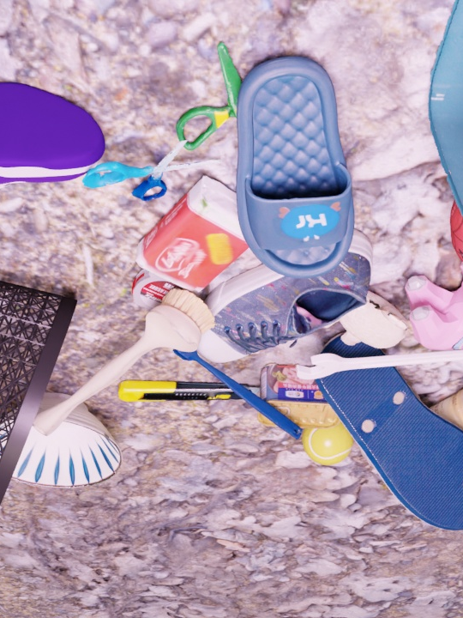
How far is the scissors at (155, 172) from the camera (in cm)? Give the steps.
Edge pixels: (82, 181), (213, 160)
Physical span across the line of sight ≈ 11.2 cm
Span in the image = √((213 - 82)² + (181 - 160)²) = 133 px
Focal length ≈ 790 px
Depth = focal length · physical span / span in the image = 790 · 11.2 / 133 = 66.5 cm
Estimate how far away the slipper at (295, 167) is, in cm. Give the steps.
Edge pixels: (280, 56), (302, 277)
Physical span across the line of sight ≈ 18.6 cm
Span in the image = √((302 - 280)² + (277 - 56)²) = 222 px
Depth = focal length · physical span / span in the image = 790 · 18.6 / 222 = 66.2 cm
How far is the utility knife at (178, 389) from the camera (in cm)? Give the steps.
Edge pixels: (118, 392), (233, 392)
Physical span across the line of sight ≈ 14.2 cm
Span in the image = 233 - 118 = 115 px
Depth = focal length · physical span / span in the image = 790 · 14.2 / 115 = 97.5 cm
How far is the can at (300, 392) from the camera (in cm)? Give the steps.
Edge pixels: (264, 366), (334, 425)
Physical span across the line of sight ≈ 11.0 cm
Span in the image = √((334 - 264)² + (425 - 366)²) = 92 px
Depth = focal length · physical span / span in the image = 790 · 11.0 / 92 = 94.5 cm
